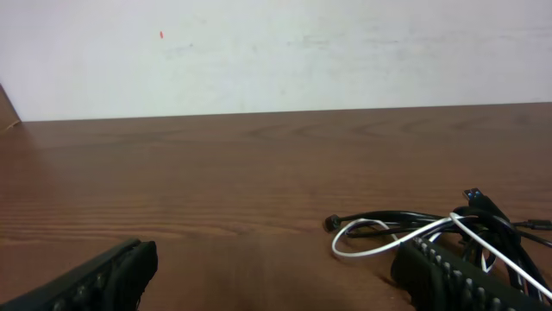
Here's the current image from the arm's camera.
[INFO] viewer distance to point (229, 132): 53.3 centimeters
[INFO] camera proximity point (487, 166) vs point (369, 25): point (487, 166)
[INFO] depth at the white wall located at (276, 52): 54.0 centimeters
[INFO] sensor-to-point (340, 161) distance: 43.5 centimeters
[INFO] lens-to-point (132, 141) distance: 51.5 centimeters
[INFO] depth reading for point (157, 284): 26.5 centimeters
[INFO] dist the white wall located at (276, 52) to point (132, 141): 31.8 centimeters
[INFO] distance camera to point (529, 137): 48.2 centimeters
